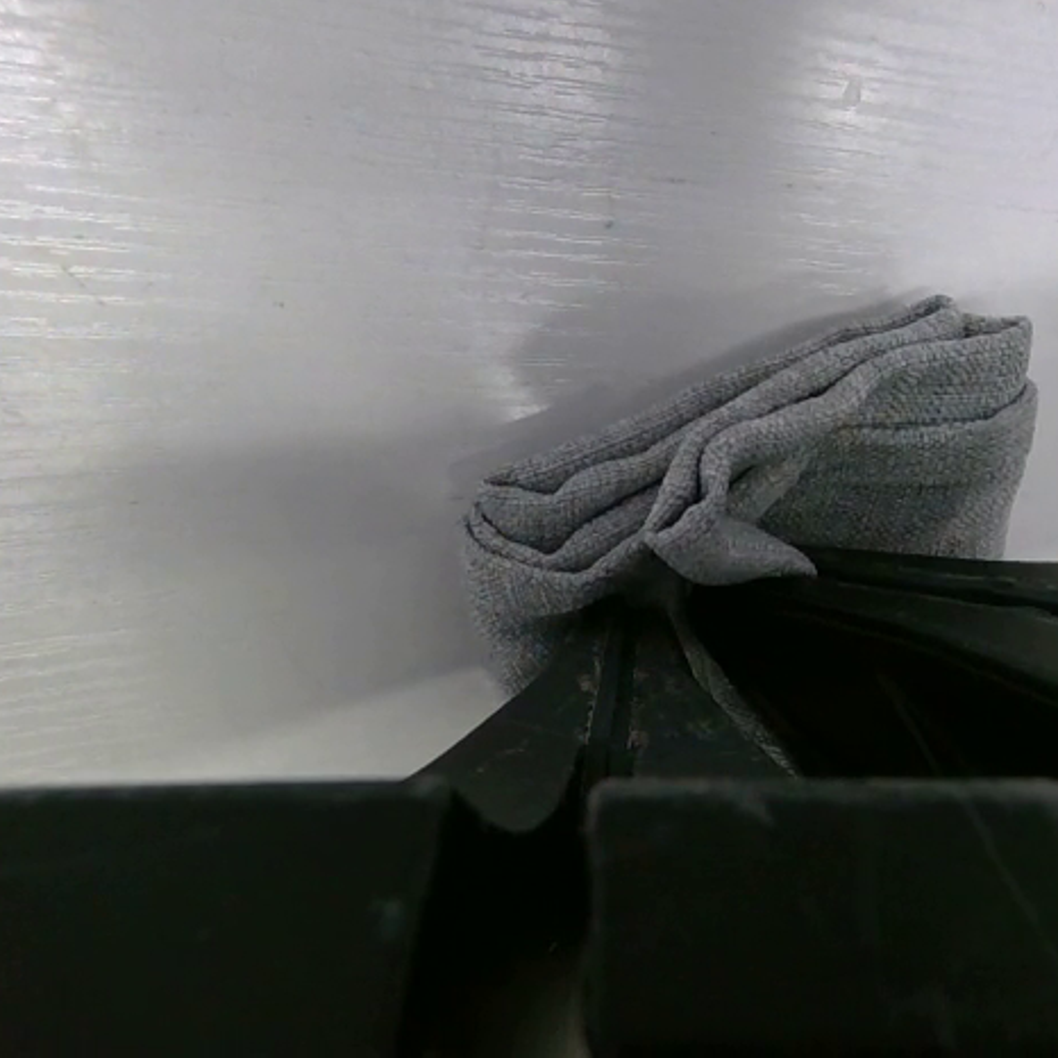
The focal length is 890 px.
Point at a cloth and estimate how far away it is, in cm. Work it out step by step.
Position in the image: (879, 434)
Edges: (467, 565), (1033, 407)
Size in the image = sqrt((1033 - 467)**2 + (565 - 407)**2) = 588 px
Physical size ~ 9.4 cm
Depth = focal length * physical size / size in the image = 890 * 9.4 / 588 = 14.2 cm
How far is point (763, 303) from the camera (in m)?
0.141
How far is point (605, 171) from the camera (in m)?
0.123
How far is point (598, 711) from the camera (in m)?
0.096
